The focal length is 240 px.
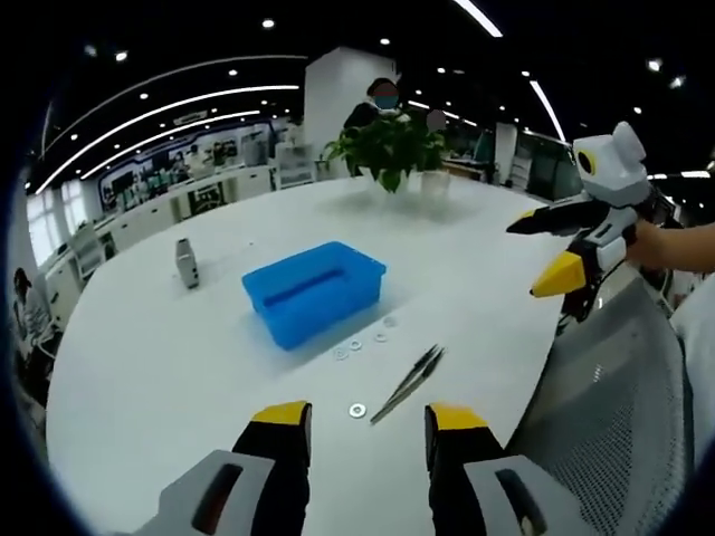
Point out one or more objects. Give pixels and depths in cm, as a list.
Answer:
- tweezers (407, 383): 23.1 cm

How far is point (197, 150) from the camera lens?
10.693 feet

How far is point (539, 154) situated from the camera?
376.9cm

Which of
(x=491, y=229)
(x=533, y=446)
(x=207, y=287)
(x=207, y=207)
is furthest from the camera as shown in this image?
(x=207, y=207)

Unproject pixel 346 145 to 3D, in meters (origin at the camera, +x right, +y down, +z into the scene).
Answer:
(-0.075, -0.447, 0.629)

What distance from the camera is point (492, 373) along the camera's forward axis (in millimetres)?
235

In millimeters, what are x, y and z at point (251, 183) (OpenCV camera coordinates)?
(-1314, -1175, 2170)

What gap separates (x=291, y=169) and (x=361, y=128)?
2172 millimetres

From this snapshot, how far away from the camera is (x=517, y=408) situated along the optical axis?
0.637ft

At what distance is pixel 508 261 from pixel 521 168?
5.68 meters

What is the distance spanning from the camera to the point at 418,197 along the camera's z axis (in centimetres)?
86.2

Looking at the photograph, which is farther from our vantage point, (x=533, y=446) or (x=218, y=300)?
(x=218, y=300)

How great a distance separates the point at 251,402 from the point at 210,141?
18.362ft

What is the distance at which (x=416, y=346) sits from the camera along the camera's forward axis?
0.892 ft

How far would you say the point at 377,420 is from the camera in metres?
0.20

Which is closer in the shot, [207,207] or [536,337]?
[536,337]

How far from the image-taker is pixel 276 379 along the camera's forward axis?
8.97 inches

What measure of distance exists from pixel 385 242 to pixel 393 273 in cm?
12.1
